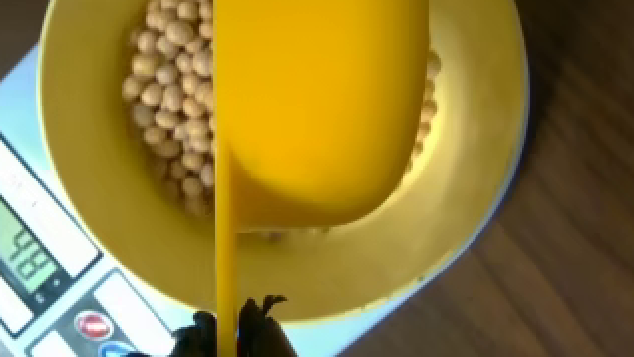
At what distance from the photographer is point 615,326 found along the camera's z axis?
0.24m

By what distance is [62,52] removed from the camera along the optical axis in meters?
0.16

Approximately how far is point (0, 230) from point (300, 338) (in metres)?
0.12

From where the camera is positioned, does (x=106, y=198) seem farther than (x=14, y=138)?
No

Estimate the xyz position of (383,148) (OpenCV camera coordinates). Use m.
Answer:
(0.009, -0.004, 0.097)

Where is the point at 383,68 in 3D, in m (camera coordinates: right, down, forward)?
(0.009, -0.016, 0.094)

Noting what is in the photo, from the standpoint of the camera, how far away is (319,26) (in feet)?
0.29

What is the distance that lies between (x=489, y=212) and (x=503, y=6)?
0.04 m

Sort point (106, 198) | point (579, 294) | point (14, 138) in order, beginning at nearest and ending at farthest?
point (106, 198)
point (14, 138)
point (579, 294)

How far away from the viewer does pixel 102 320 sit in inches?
9.05

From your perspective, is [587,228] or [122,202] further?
[587,228]

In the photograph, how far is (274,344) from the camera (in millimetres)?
80

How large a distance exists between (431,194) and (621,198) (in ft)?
0.30

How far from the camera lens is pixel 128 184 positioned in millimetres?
180

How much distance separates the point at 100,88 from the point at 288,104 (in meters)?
0.10

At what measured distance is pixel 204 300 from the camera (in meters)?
0.17

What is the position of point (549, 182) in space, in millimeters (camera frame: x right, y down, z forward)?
(78, 1, 238)

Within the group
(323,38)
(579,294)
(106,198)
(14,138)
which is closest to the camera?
(323,38)

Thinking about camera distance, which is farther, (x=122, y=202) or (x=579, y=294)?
(x=579, y=294)

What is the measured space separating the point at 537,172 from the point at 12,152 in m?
0.19

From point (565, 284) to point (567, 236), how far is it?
0.055 ft

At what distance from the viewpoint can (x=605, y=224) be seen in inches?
9.39

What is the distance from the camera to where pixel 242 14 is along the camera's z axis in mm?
87
